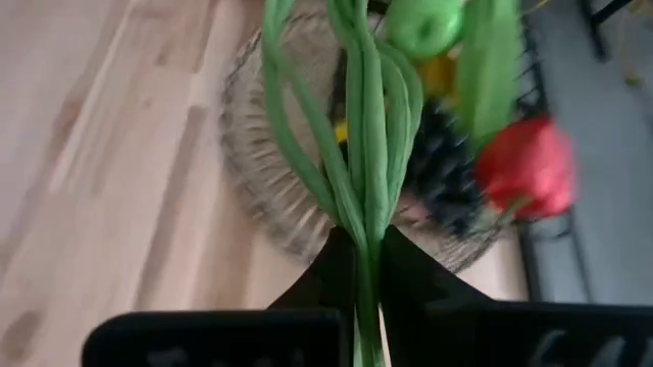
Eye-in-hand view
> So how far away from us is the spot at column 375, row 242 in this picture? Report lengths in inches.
3.6 inches.
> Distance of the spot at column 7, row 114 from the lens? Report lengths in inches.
11.0 inches.
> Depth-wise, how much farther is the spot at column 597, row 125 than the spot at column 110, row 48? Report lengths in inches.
70.0 inches.
